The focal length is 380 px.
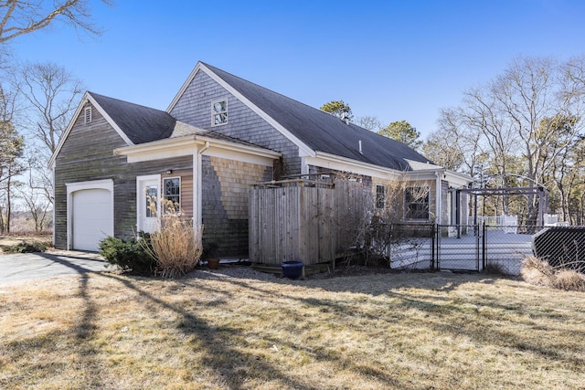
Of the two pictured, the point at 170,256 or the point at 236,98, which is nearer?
the point at 170,256

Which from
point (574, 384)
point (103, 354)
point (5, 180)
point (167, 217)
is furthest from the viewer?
point (5, 180)

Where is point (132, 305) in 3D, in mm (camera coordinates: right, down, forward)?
(-2366, 1641, 5582)

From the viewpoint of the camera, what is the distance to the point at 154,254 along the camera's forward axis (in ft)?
27.3

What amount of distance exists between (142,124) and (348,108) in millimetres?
24416

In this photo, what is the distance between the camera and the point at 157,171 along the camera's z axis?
1081 centimetres

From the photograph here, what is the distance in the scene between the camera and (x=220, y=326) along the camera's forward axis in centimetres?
462

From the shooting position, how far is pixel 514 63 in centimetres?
2772

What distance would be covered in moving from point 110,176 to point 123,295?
728 cm

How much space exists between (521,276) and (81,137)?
46.2 feet

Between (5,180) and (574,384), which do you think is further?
(5,180)

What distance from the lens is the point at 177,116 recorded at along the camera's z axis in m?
14.7

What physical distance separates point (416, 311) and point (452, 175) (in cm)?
1343

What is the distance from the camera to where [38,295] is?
245 inches

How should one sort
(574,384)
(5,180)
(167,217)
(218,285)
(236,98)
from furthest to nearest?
(5,180), (236,98), (167,217), (218,285), (574,384)

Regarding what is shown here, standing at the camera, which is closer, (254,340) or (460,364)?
(460,364)

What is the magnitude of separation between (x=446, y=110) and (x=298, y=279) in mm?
29821

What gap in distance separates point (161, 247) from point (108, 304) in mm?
2394

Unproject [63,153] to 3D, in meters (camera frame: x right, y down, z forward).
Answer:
(-8.65, -1.55, 14.21)

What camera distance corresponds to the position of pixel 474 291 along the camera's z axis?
6430 millimetres

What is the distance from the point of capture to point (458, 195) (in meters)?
18.0

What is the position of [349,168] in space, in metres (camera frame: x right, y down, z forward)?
(2.02, -0.94, 13.29)

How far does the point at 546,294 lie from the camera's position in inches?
246
